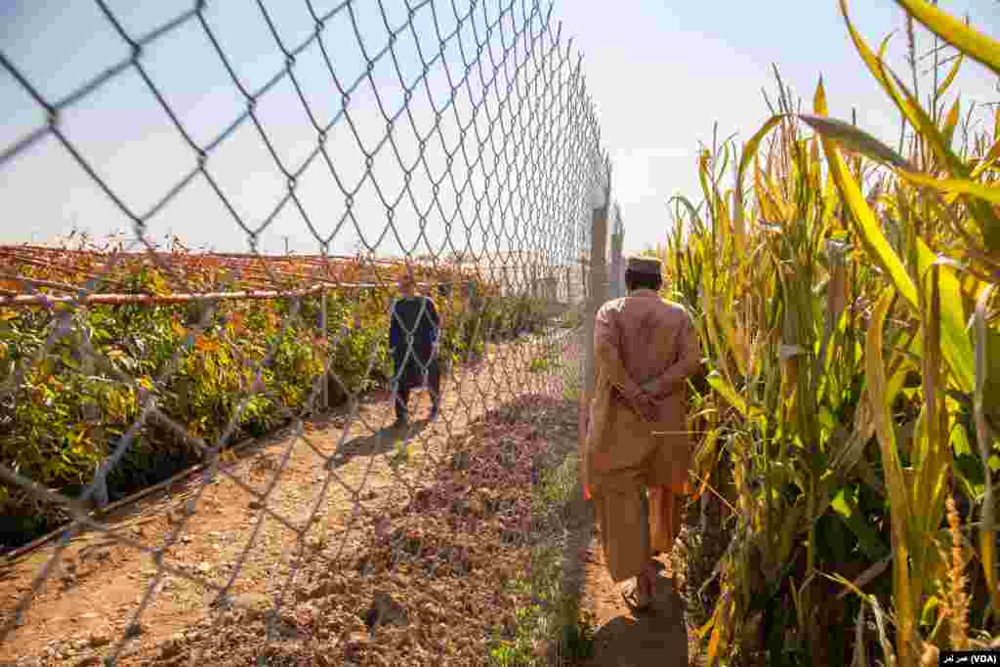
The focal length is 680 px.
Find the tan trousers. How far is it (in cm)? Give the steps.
Position in the image: (636, 527)
Edges: (608, 570), (663, 486)
Size in the image = √((663 − 608)² + (570 − 486)²) = 100 px
Actual size ≈ 50.0 cm
Distance = focal length × actual size ÷ size in the image = 680 × 50.0 ÷ 100 = 340.0 cm
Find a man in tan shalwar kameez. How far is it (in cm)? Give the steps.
Position in the image: (640, 425)
Edges: (634, 605), (646, 257)
Size in the image = √((646 − 634)² + (605 − 257)²) = 348 px
Actual size ≈ 174.4 cm
Distance = focal length × actual size ÷ size in the image = 680 × 174.4 ÷ 348 = 340.8 cm
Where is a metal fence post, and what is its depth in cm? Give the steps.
Position in the image: (594, 294)
Edges: (582, 446), (608, 164)
Size in the image = √((608 − 582)² + (446 − 164)²) = 283 px
Actual size ≈ 179.0 cm
Distance = focal length × actual size ÷ size in the image = 680 × 179.0 ÷ 283 = 430.1 cm
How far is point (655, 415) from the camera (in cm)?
339.1
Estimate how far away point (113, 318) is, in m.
5.027
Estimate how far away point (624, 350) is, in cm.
344.1
